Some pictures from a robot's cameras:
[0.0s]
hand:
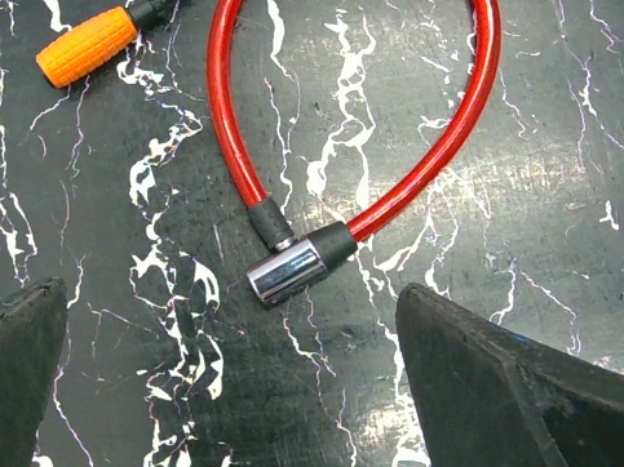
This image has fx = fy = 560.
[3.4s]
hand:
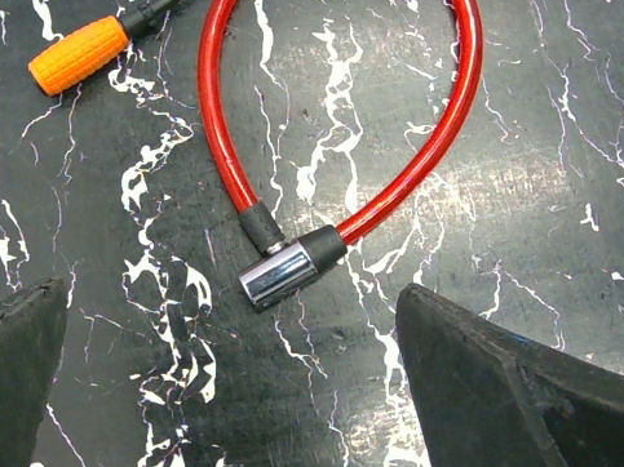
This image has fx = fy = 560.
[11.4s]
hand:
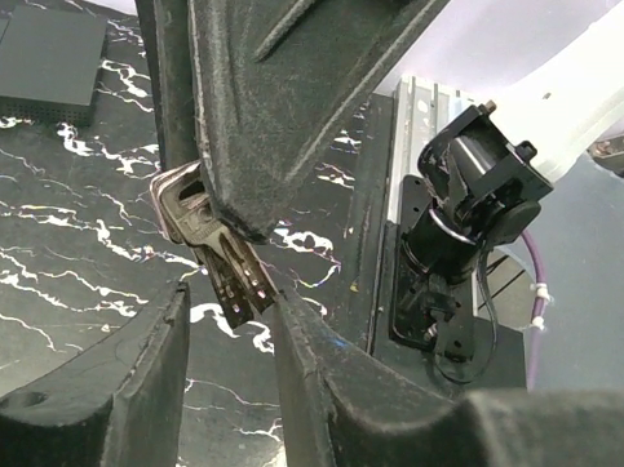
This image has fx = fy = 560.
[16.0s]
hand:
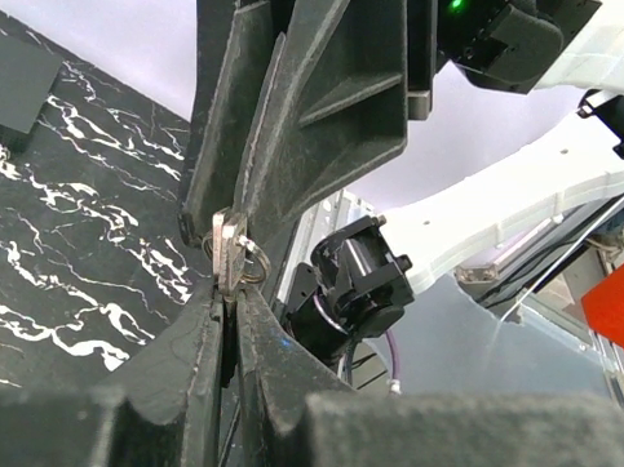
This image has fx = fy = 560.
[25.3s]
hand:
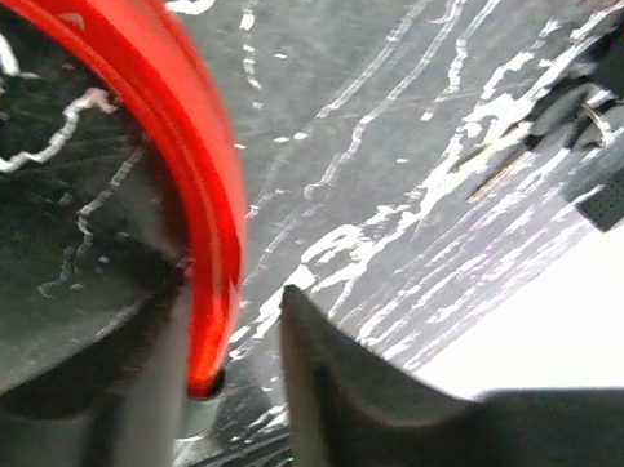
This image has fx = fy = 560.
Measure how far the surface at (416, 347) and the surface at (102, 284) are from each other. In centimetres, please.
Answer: 43 cm
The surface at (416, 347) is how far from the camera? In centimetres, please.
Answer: 52 cm
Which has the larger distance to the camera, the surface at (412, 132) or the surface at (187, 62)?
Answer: the surface at (412, 132)
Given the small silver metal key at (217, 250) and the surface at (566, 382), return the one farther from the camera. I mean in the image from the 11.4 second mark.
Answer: the surface at (566, 382)
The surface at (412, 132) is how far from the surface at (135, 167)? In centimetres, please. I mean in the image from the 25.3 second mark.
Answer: 9 cm
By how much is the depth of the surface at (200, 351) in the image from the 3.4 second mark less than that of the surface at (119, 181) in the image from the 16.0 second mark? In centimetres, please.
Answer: 26 cm
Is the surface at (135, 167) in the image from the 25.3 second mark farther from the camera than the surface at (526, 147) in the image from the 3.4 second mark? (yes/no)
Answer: no
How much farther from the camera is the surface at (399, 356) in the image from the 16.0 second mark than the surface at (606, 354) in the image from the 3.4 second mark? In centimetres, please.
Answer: 31 cm
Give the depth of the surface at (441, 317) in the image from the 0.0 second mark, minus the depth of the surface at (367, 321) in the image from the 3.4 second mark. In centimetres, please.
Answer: -20 cm
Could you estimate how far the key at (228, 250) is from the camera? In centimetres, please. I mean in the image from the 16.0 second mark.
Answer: 12 cm
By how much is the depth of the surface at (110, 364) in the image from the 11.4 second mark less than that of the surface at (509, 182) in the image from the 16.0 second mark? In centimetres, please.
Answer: 39 cm
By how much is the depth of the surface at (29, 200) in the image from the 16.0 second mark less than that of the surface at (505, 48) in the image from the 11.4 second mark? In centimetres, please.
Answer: 18 cm
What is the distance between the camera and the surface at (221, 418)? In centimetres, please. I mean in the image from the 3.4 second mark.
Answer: 32 cm
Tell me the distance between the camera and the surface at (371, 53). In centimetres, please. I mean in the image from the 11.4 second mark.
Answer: 13 cm
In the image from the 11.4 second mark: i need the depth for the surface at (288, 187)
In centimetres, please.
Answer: 11 cm
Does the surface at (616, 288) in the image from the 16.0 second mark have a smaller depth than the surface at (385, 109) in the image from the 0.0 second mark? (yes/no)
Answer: no
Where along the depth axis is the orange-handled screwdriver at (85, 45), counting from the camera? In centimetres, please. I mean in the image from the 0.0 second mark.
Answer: 32 cm
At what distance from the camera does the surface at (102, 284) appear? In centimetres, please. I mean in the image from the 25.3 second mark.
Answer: 12 cm
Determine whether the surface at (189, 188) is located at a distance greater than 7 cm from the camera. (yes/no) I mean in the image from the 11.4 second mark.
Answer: yes
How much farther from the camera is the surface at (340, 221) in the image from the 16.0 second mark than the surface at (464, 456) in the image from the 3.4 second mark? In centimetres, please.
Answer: 64 cm
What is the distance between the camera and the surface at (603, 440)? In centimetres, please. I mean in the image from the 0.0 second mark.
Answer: 7 cm
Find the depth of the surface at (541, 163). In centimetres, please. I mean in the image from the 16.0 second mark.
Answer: 47 cm
